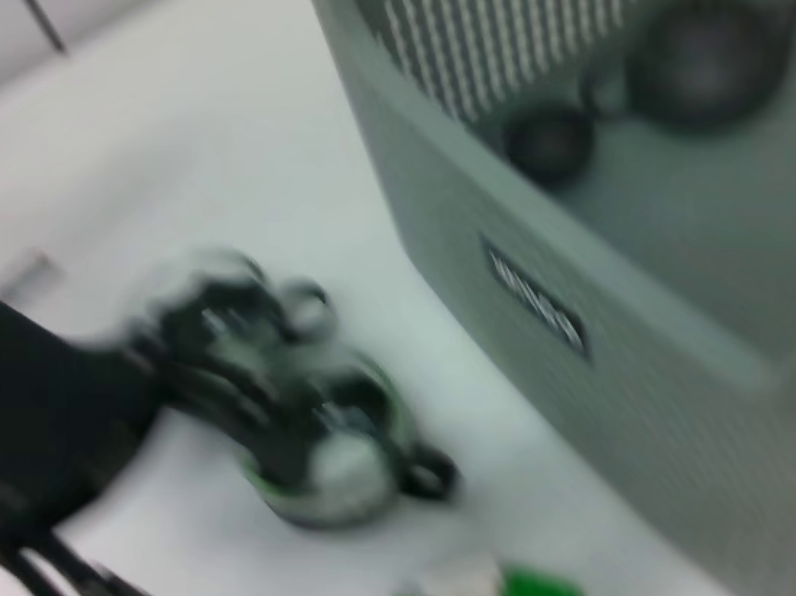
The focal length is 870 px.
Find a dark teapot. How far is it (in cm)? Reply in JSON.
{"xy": [705, 64], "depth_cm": 44.0}
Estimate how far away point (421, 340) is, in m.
0.435
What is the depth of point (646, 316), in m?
0.230
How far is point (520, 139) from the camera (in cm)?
46.7
